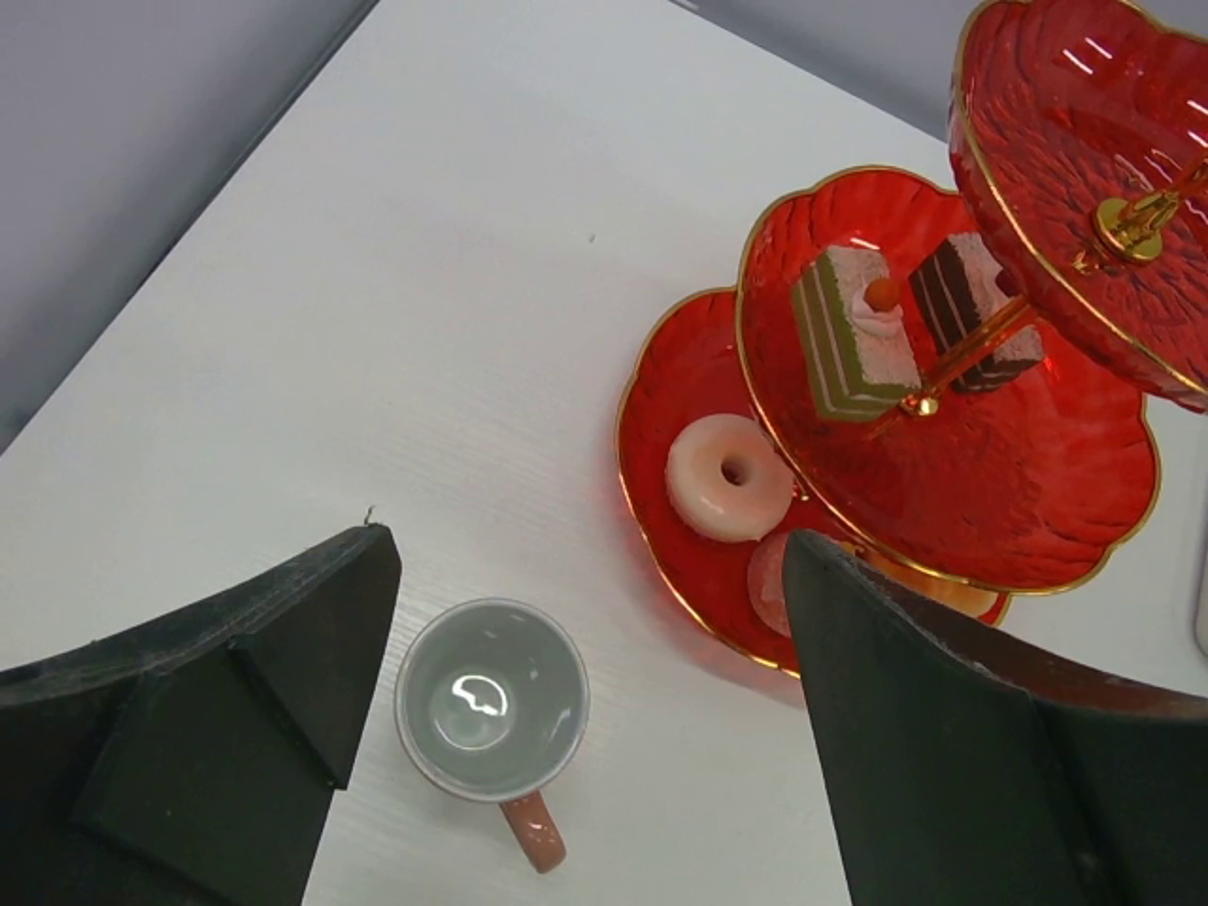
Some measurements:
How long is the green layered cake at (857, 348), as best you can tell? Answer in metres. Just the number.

0.071

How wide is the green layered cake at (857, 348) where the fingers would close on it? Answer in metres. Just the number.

0.039

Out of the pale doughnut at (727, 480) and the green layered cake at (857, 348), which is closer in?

green layered cake

